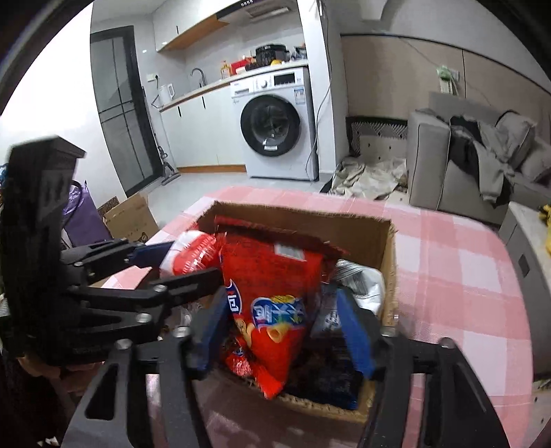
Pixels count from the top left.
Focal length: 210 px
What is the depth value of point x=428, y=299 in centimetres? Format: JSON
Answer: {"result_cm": 21.8}
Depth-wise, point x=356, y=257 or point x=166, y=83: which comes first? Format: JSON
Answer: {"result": "point x=356, y=257"}
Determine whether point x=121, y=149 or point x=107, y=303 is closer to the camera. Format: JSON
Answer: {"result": "point x=107, y=303"}
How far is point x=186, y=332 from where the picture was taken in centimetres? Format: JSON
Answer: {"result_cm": 7.6}
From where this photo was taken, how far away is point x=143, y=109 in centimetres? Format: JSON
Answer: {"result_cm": 207.8}
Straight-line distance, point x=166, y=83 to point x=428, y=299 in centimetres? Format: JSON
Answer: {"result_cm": 324.3}
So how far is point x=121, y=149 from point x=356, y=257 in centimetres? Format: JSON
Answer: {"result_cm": 286.3}
